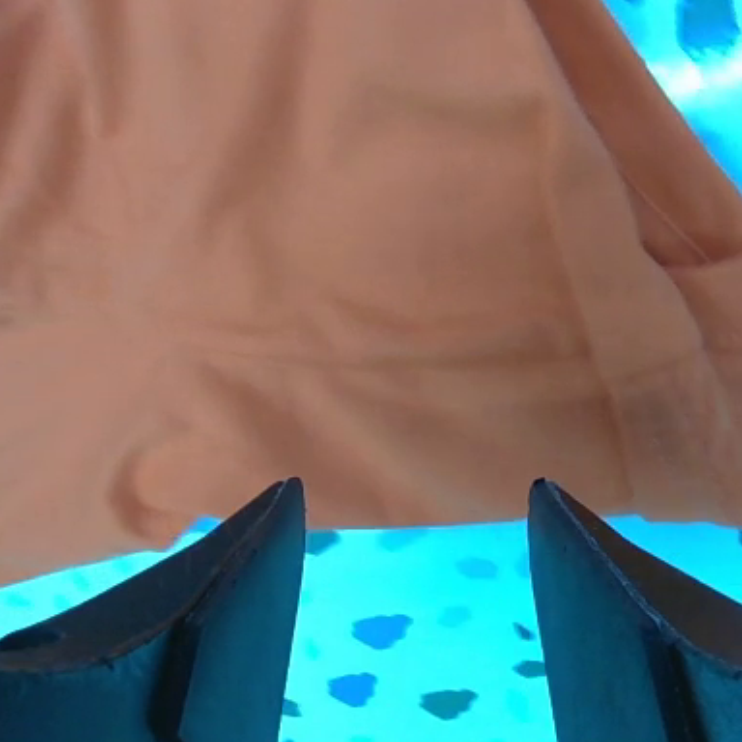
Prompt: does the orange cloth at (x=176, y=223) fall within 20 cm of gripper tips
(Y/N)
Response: Y.

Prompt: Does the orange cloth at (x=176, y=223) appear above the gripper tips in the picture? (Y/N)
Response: Y.

